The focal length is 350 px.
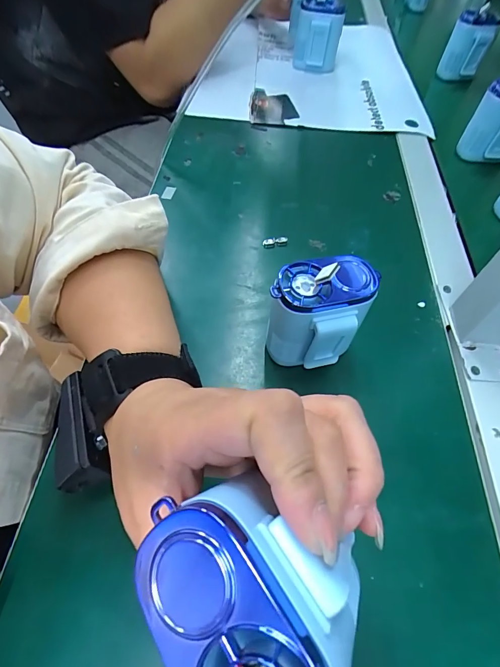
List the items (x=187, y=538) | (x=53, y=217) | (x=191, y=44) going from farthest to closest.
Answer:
1. (x=191, y=44)
2. (x=53, y=217)
3. (x=187, y=538)

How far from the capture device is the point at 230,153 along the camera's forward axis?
446 millimetres

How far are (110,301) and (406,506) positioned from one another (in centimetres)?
23.7

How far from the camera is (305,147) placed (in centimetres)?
46.4

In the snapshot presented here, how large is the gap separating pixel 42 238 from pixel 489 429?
0.354 m

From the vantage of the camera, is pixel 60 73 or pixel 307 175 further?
pixel 60 73

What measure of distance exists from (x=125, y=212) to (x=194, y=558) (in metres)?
0.216

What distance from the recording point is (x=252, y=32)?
607 mm

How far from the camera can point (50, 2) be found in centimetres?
49.1

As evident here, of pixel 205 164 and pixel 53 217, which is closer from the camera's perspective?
pixel 53 217

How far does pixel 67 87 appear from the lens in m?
0.591

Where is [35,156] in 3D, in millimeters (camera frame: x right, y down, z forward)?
(-151, -125, 250)

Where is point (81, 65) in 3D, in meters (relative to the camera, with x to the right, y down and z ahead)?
(-0.261, -0.416, 0.552)

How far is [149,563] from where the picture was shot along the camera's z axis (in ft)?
0.335

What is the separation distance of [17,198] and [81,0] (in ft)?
1.272

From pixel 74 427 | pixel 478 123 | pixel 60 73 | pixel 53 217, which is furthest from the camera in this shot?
pixel 60 73

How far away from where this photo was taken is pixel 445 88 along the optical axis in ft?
1.981

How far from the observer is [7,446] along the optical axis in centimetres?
20.0

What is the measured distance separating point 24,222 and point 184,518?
0.234 m

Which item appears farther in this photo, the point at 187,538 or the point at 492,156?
the point at 492,156

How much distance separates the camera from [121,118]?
635 millimetres

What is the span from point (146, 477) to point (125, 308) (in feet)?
0.379

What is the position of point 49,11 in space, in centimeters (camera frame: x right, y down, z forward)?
(-28.5, -45.8, 50.5)
